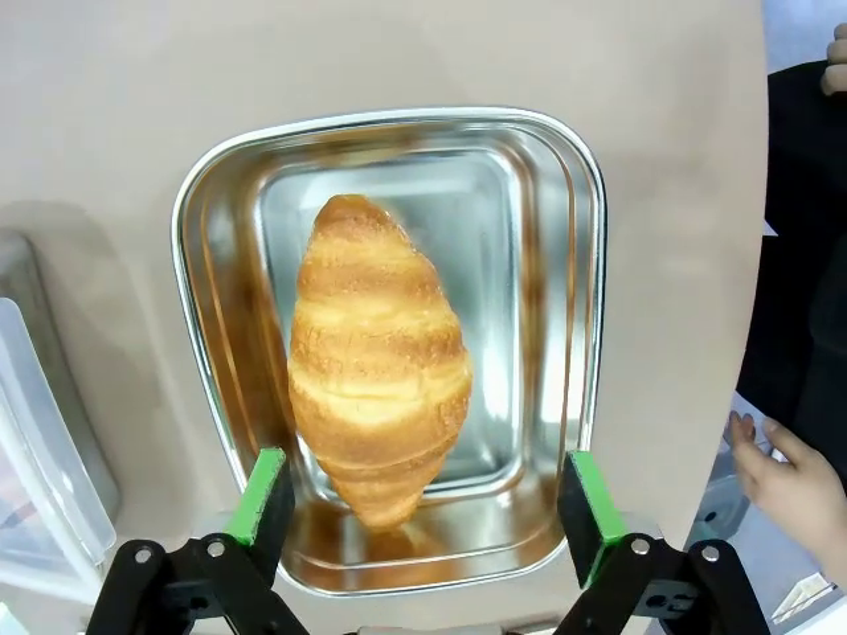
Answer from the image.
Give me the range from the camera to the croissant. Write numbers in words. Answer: Fifteen centimetres
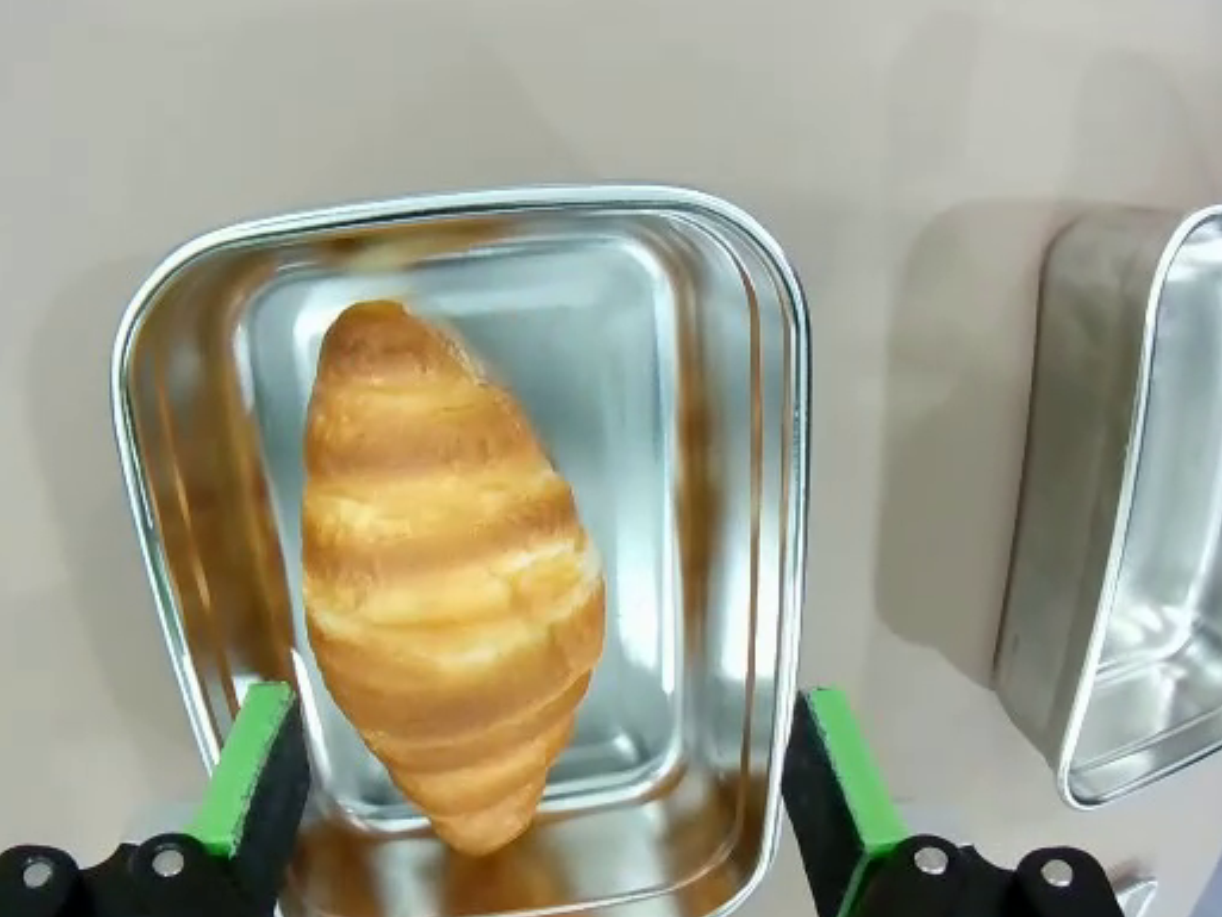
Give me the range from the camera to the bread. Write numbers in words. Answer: Seventeen centimetres
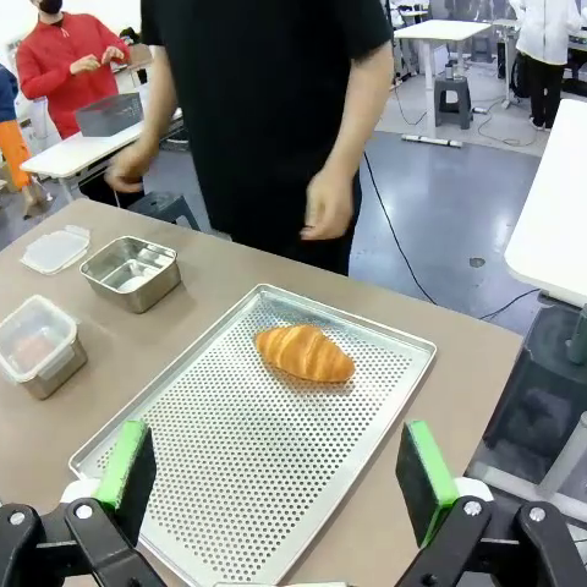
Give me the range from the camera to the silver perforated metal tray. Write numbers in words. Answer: Fifty centimetres
